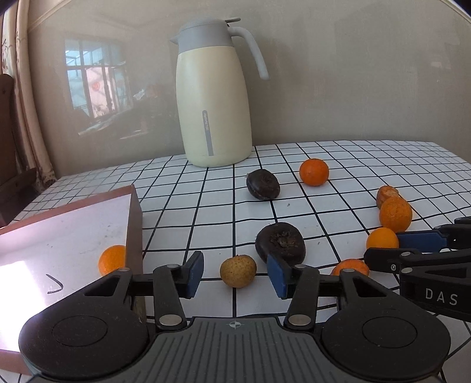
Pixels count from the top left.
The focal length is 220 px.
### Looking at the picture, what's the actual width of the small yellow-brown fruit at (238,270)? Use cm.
2.8 cm

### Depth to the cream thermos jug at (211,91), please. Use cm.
32.2 cm

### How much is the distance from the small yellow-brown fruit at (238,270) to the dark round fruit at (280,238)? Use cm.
4.5 cm

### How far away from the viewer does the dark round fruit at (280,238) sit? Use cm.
17.7 cm

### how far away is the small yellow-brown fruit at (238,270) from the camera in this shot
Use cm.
15.7 cm

